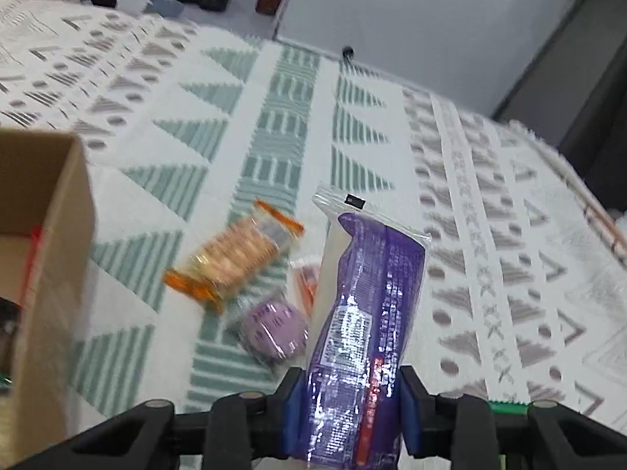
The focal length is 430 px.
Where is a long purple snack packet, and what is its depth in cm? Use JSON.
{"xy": [350, 429], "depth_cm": 12.6}
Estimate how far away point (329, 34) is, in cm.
142.2
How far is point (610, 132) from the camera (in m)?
0.60
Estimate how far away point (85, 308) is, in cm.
23.6
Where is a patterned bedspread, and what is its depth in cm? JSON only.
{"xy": [194, 121], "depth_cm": 38.5}
